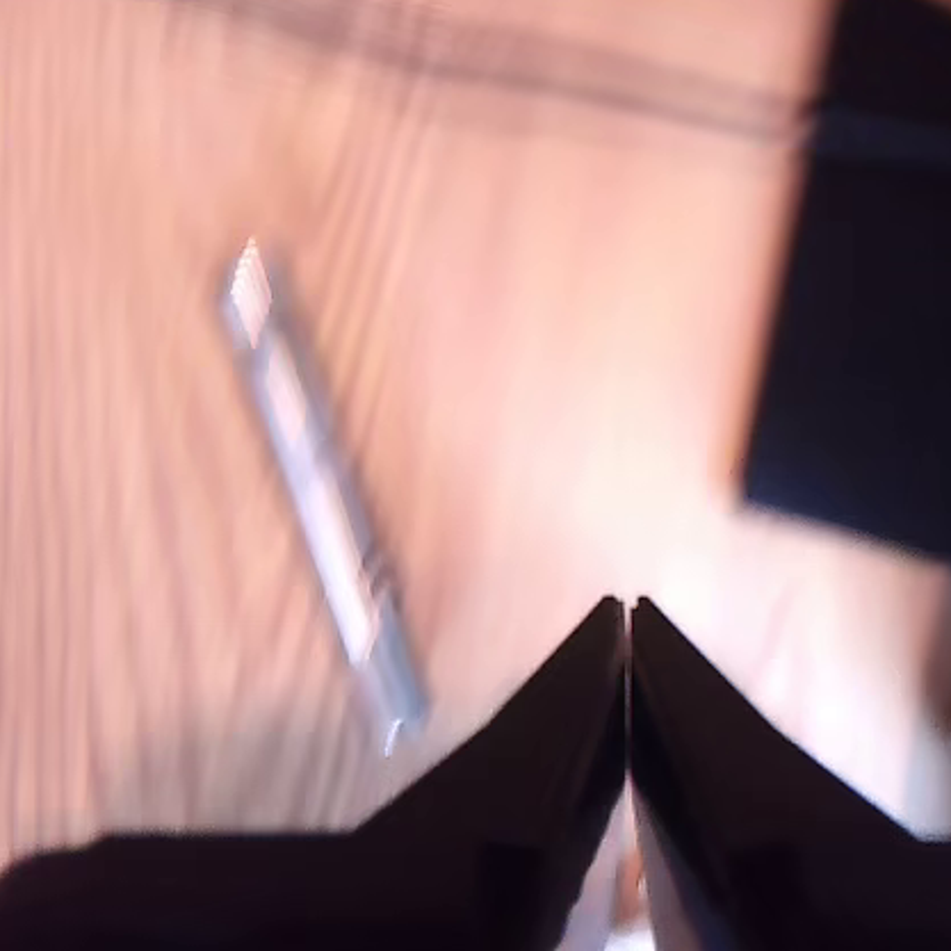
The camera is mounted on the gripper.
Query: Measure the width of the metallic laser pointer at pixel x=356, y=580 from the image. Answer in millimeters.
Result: The metallic laser pointer at pixel x=356, y=580: about 14 mm.
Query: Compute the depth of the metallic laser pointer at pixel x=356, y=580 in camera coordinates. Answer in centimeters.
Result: Somewhere near 24.3 cm.
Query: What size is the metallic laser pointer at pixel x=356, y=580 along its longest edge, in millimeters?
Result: 117 mm.
